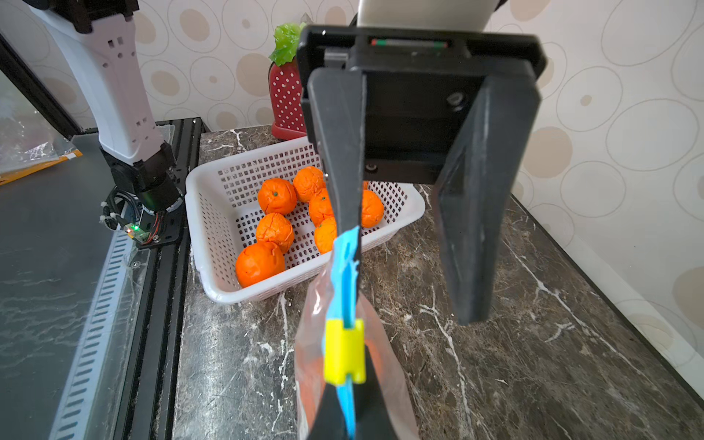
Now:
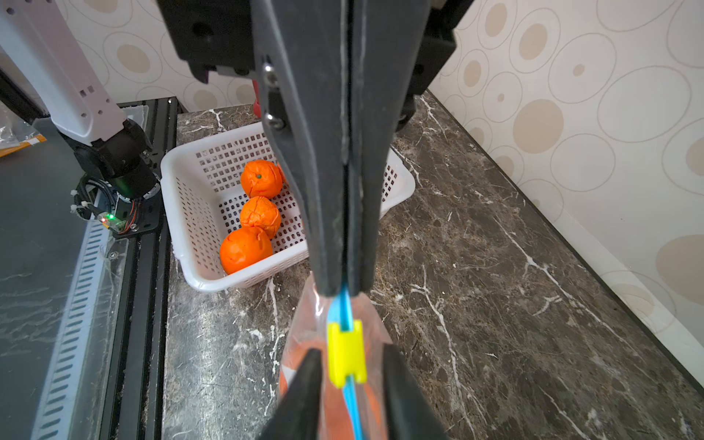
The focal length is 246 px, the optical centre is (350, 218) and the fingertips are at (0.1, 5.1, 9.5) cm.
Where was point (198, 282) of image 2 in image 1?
[215, 294]
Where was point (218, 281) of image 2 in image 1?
[234, 293]
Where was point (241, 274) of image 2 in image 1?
[255, 287]
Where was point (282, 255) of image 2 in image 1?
[294, 271]
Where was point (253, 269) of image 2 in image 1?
[266, 283]
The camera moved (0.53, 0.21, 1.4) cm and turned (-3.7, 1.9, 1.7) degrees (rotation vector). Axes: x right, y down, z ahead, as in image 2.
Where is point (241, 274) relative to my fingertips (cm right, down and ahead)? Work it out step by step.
Match in image 1: (255, 287)
Lens distortion: small
Without the rotation = (255, 287) rotated by (3.7, -1.9, -1.7) degrees = (249, 274)
Parallax in x = 249 − 241 = 8 px, too small to triangulate
Depth ≈ 29.5 cm
Right of the camera ≈ -13.2 cm
Down from the camera ≈ 6.2 cm
Offset = (right, down, depth) − fingertips = (-13.2, 6.2, 29.5) − (0.1, 5.1, 9.5) = (-13.3, 1.1, 20.0) cm
Between the fingers? no
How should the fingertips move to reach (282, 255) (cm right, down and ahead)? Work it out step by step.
Match in image 1: (294, 271)
Lens distortion: small
Without the rotation = (294, 271) rotated by (3.7, -1.9, -1.7) degrees = (287, 257)
Parallax in x = 287 − 282 = 5 px, too small to triangulate
Depth ≈ 31.3 cm
Right of the camera ≈ -8.7 cm
Down from the camera ≈ 4.3 cm
Offset = (right, down, depth) − fingertips = (-8.7, 4.3, 31.3) − (0.1, 5.1, 9.5) = (-8.8, -0.8, 21.8) cm
Between the fingers? no
